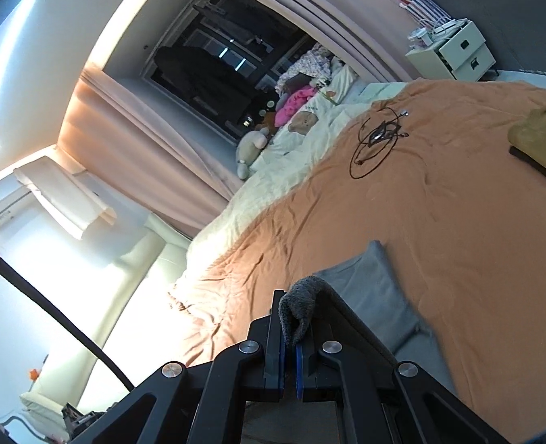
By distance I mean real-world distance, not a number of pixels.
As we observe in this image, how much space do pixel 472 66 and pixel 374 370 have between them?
5.467 ft

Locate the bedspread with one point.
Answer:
(453,224)

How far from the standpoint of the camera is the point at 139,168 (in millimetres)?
1733

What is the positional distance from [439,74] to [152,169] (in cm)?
203.4

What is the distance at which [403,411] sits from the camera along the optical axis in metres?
0.051

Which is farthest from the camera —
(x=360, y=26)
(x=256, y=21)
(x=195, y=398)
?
(x=256, y=21)

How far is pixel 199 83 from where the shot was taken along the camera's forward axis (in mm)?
1794

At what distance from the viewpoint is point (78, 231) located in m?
1.256

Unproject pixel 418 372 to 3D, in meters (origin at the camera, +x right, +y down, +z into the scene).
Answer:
(0.044, 0.046, 0.060)

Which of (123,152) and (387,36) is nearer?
(387,36)

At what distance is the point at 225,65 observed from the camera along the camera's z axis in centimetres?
195.8

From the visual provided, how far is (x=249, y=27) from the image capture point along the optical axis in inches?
64.15

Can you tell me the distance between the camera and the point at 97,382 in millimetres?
807

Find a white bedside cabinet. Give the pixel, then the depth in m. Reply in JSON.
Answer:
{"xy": [453, 55], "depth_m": 0.913}

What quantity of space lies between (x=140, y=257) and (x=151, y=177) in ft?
1.954

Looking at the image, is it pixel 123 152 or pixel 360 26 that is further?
pixel 123 152

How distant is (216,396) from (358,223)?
418 mm

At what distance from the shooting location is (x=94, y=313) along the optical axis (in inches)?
43.09

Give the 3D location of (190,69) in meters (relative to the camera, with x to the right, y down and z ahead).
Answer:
(-0.695, -1.248, 1.764)
